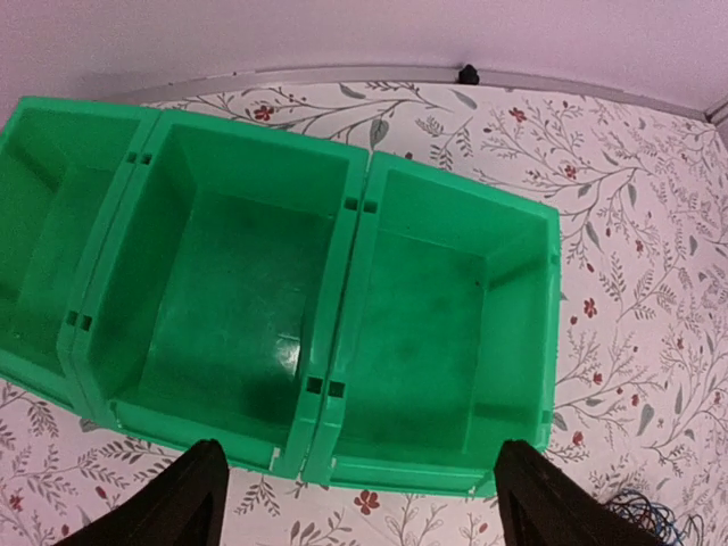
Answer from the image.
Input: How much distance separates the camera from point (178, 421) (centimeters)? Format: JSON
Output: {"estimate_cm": 17.8}
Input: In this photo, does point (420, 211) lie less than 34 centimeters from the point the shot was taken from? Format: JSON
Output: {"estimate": true}
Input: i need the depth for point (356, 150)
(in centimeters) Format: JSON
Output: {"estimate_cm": 19.9}
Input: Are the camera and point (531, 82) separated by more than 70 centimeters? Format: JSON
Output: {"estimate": false}
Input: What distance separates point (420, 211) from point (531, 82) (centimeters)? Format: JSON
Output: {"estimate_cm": 26.9}
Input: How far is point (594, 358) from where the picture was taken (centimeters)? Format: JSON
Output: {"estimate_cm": 27.9}
